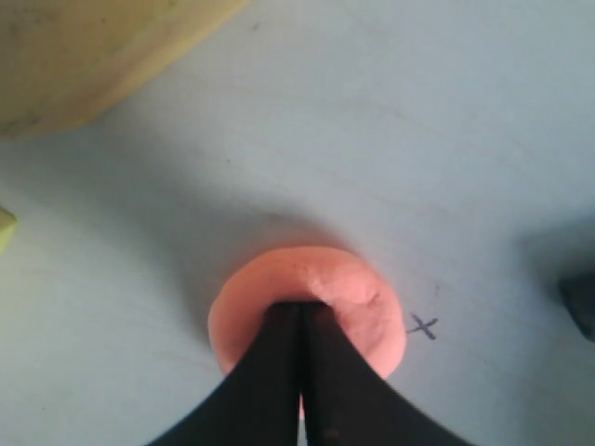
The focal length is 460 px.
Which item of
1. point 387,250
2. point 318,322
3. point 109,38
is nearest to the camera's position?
point 109,38

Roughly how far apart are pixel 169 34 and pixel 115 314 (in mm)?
87

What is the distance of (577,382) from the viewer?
0.133 m

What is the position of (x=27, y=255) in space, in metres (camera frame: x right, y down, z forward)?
(-0.077, 0.014, 0.133)

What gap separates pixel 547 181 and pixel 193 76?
0.299ft

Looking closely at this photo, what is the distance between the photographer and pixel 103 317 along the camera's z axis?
5.43 inches

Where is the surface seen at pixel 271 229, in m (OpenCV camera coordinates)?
(-0.007, 0.006, 0.125)

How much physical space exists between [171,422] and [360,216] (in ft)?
0.302

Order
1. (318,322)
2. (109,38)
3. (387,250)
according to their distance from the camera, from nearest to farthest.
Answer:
(109,38)
(318,322)
(387,250)

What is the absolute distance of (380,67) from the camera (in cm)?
10.9

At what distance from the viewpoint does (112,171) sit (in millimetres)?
123

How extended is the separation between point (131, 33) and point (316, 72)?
47 mm

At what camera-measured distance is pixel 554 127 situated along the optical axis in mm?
111

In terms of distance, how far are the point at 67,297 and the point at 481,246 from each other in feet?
0.389

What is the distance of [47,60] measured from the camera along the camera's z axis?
7.9 cm

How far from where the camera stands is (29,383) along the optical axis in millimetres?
148

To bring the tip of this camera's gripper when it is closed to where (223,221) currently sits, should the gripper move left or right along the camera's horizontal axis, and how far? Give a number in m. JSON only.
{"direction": "left", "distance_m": 0.021}

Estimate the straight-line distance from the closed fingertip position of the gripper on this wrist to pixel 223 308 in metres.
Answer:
0.022

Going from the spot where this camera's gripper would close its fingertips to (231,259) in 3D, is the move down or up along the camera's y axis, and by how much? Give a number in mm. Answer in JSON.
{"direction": "up", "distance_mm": 18}

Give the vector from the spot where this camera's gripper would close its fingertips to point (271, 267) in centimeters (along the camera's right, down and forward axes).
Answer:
(-0.8, -1.7, 0.0)

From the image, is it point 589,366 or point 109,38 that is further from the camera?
point 589,366

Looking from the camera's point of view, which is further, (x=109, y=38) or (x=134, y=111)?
(x=134, y=111)

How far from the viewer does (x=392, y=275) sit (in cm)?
12.6

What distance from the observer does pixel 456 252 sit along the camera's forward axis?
123 millimetres

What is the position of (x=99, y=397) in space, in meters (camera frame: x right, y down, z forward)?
(-0.063, 0.061, 0.148)

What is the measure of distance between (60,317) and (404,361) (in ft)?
0.339

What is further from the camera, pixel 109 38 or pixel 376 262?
pixel 376 262
